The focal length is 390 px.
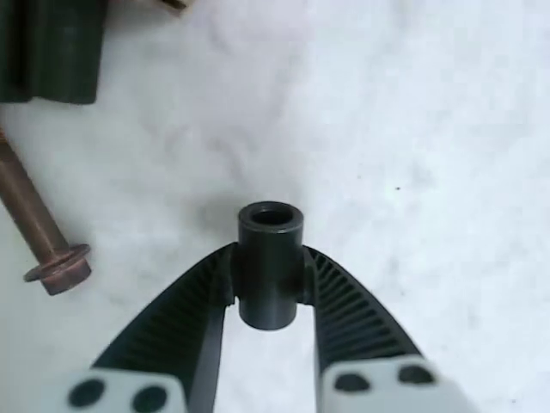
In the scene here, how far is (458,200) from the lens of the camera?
0.128 m

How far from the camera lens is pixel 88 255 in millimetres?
133

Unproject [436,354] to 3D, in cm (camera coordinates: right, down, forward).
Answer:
(5.9, 5.6, 14.8)

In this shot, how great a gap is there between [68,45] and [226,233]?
0.069 metres

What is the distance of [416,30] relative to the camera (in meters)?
0.111

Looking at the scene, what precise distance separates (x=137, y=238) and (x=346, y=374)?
85 mm

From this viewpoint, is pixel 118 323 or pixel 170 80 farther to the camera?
pixel 118 323

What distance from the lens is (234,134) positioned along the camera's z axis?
0.120 meters

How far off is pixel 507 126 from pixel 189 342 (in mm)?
111

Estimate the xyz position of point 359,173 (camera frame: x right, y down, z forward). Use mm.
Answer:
(25, -11, 125)

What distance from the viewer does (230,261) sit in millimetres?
116

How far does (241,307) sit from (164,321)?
0.109ft

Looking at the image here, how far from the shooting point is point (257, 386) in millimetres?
153

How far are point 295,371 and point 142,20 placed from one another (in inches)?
5.15

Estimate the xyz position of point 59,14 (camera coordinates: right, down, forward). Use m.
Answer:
(-0.056, -0.048, 0.097)

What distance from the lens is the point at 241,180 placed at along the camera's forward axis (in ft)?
0.410

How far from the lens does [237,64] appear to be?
114mm

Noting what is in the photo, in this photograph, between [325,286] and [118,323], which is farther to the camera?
[118,323]

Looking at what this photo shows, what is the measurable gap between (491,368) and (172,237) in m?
0.131

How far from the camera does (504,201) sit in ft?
0.421
